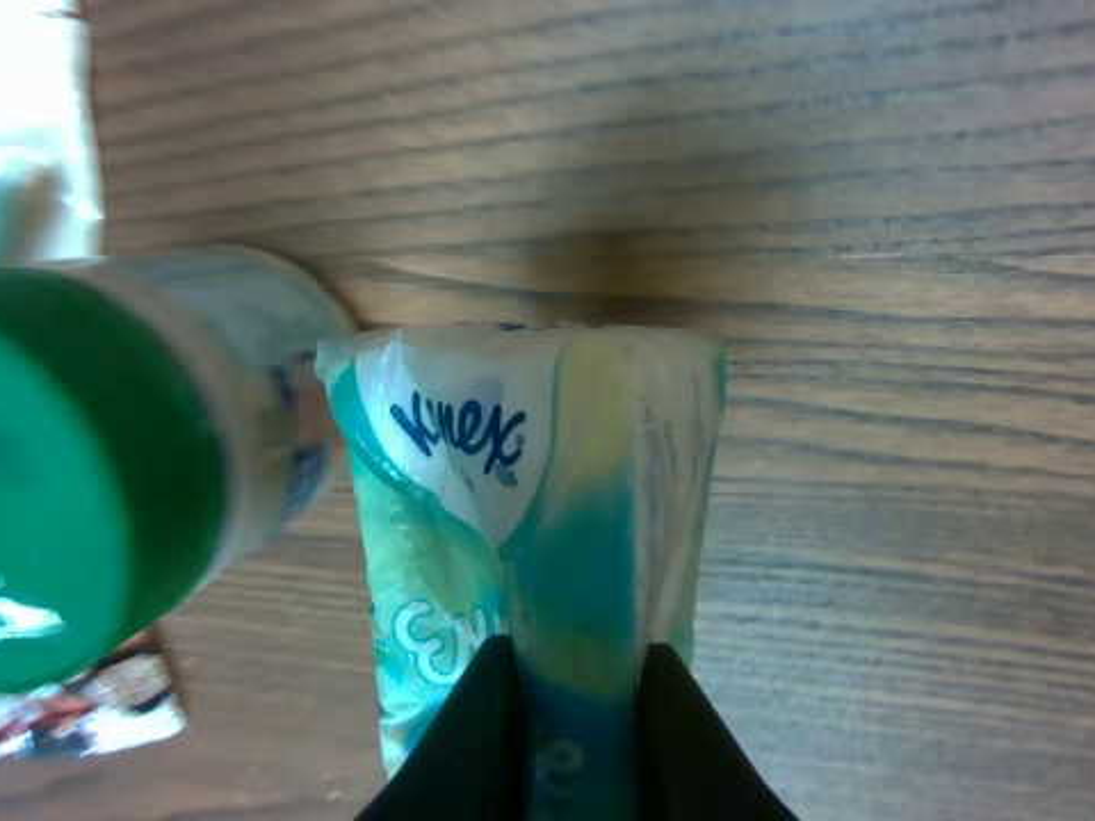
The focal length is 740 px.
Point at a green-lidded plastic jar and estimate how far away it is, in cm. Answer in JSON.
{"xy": [110, 441], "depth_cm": 10.5}
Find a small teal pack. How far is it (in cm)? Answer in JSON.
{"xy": [530, 434], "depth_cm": 8.2}
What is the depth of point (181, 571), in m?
0.120
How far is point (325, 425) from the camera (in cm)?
15.6
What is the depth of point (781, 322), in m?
0.165
